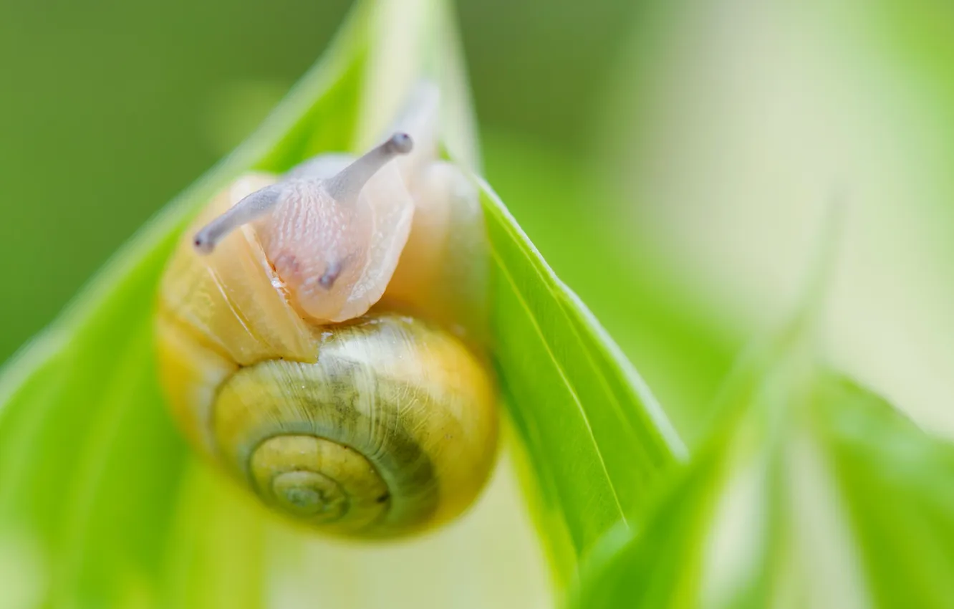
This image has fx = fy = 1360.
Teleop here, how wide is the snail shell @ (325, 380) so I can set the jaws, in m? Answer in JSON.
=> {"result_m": 0.019}
